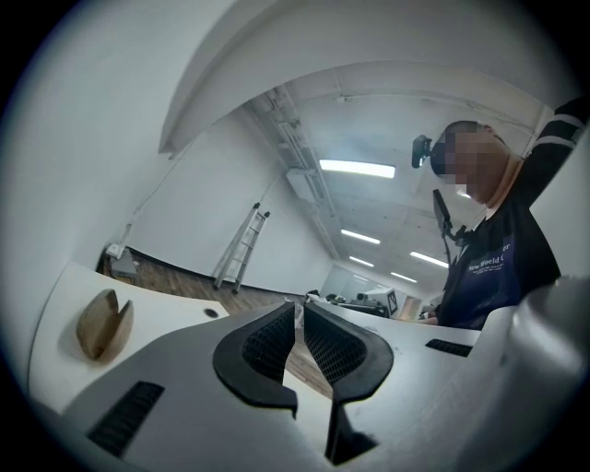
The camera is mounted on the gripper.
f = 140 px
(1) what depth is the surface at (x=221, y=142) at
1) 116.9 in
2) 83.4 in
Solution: 2
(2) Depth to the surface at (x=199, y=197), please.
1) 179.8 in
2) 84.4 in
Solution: 2
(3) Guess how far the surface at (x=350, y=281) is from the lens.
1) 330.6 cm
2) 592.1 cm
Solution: 2
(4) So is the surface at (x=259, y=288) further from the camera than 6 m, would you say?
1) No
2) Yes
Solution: 1
